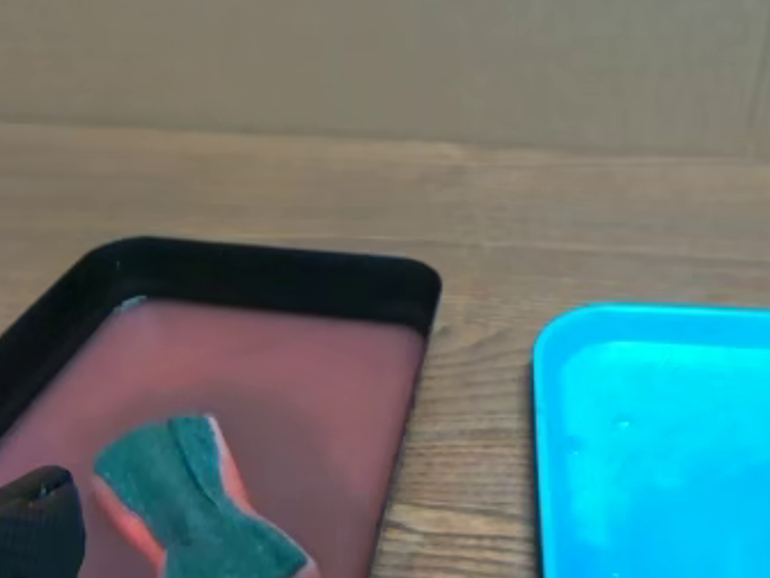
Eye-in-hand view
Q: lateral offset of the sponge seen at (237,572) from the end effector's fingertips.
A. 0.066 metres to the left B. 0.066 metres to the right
A
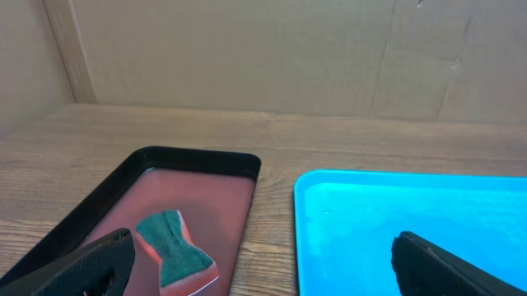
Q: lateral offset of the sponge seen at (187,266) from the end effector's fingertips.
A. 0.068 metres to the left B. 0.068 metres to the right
A
